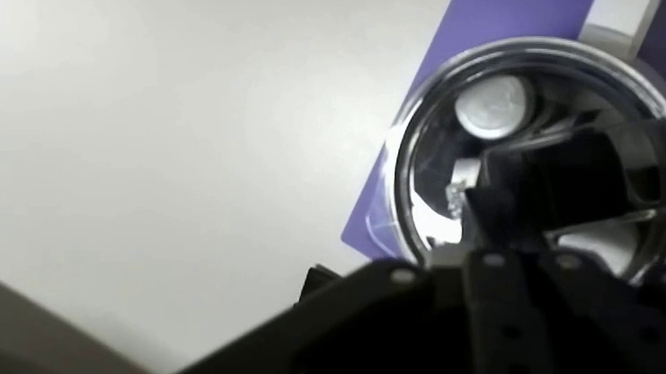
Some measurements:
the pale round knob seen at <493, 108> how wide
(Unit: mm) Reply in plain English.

In reality, the pale round knob seen at <493, 108> is 22 mm wide.

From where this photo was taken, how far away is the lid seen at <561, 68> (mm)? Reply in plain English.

The picture puts the lid seen at <561, 68> at a depth of 176 mm.

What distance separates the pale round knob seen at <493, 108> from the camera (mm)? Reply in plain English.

Along the camera's viewing axis, the pale round knob seen at <493, 108> is 185 mm out.

